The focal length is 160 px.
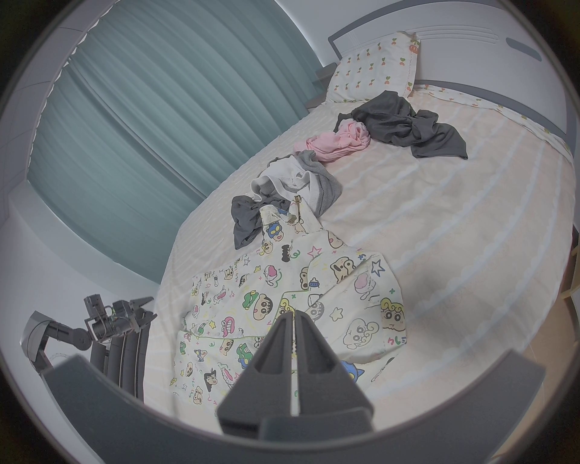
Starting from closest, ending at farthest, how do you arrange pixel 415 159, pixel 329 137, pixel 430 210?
pixel 430 210 < pixel 415 159 < pixel 329 137

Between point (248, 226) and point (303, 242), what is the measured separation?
7.46 inches

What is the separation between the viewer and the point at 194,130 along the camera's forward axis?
1047mm

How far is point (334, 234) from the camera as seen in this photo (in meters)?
0.31

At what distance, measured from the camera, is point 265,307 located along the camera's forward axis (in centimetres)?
29.8

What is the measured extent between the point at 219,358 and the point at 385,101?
762 millimetres

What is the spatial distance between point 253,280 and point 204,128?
137.1 centimetres

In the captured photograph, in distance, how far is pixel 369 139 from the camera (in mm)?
409

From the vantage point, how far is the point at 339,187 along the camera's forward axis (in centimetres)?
36.1

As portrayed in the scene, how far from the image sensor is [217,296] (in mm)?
411

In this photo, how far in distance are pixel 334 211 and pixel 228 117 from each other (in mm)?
1328

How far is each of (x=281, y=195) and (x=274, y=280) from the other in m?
0.22

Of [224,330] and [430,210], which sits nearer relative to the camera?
[430,210]

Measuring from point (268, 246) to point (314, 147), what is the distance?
0.33 meters

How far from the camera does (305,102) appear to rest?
1250 mm

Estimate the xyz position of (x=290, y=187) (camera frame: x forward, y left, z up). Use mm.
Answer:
(419, -2, 122)

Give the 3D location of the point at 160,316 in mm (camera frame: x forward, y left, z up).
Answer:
(588, 654, -426)

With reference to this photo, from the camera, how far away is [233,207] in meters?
0.49

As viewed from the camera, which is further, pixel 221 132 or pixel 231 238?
pixel 221 132

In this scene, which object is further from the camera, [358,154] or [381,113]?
[358,154]

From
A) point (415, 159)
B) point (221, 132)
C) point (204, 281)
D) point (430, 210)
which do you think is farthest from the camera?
point (221, 132)

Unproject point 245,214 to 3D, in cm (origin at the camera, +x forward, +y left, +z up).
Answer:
(44.7, 12.8, 5.3)

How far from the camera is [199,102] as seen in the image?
3.043 ft
